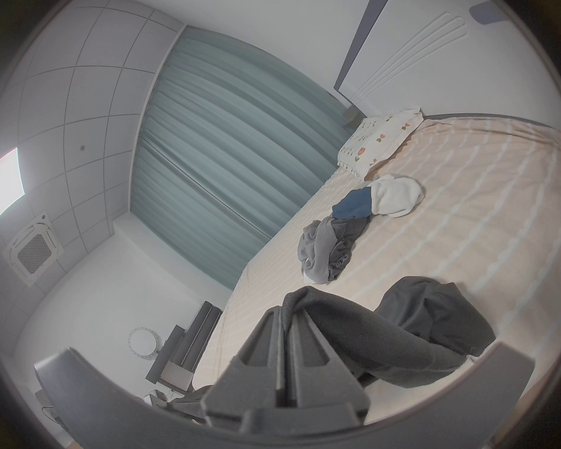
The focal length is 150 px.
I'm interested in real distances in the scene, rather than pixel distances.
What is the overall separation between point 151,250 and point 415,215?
3.452m

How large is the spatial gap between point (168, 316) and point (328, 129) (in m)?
3.629

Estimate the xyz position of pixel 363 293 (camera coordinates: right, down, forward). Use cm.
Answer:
(20.2, 16.7, 33.2)

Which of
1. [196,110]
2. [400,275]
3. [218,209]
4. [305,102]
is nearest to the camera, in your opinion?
[400,275]

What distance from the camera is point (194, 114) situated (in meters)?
1.431

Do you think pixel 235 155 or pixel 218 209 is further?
pixel 218 209

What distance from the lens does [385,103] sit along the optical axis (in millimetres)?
594

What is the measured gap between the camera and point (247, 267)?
1.762 m

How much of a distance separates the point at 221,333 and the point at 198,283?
197.5 cm

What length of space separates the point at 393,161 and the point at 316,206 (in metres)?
0.611

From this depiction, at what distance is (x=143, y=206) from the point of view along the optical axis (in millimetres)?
2283

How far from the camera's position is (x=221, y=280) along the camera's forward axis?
2.813 metres

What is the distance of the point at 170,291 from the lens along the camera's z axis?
2.404 meters

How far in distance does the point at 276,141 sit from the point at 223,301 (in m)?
2.800

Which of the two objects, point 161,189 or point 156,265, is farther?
point 156,265

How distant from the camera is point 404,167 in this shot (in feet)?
1.488

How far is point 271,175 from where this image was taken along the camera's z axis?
5.481ft

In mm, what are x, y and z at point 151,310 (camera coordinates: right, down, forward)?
(-2252, 1490, 1982)

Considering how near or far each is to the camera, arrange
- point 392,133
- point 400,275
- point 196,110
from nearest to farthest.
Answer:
point 400,275 → point 392,133 → point 196,110

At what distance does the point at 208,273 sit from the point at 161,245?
1.085 m

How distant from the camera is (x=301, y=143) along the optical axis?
1.456 metres

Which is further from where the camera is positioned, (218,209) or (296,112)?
(218,209)

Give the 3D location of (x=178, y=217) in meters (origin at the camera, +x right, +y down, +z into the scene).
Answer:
(-1.650, -0.122, 2.222)
